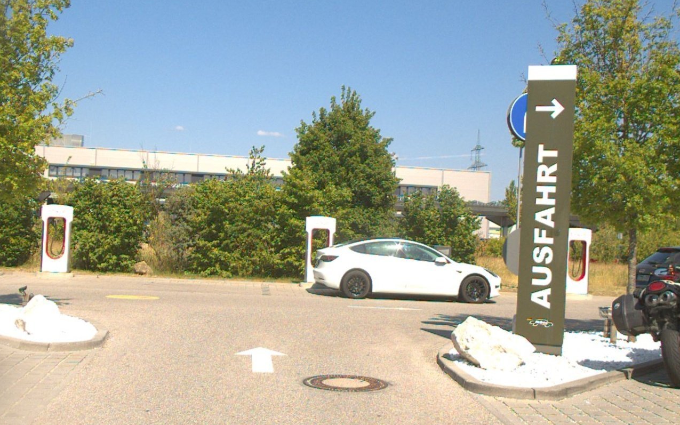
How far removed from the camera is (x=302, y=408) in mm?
6930

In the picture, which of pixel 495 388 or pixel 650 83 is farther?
pixel 650 83

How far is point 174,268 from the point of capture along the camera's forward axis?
2586cm

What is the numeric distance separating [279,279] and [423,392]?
1753cm

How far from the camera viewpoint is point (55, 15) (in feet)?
36.3

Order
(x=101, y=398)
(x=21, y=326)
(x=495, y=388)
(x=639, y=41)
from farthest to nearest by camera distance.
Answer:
(x=639, y=41)
(x=21, y=326)
(x=495, y=388)
(x=101, y=398)

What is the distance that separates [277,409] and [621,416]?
2.75 m

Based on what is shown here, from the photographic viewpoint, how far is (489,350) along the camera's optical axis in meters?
8.64

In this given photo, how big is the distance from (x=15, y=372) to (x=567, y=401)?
16.3 ft

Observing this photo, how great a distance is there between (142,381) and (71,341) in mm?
2056

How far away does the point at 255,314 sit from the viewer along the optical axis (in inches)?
526

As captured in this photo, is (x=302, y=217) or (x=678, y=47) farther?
(x=302, y=217)

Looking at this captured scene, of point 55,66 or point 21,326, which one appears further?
point 55,66

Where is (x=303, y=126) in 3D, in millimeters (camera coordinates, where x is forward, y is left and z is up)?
(29147, 1251, 2757)

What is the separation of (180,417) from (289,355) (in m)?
2.86

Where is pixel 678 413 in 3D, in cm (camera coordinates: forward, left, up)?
(723, -276, -157)

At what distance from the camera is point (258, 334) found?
1081cm

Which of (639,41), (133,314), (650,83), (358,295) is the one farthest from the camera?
(358,295)

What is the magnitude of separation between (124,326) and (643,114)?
7.03m

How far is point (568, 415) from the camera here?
7002 millimetres

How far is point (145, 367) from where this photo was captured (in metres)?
8.35

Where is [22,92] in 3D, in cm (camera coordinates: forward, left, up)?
(1148, 431, 156)

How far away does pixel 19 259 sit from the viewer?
25.3 m
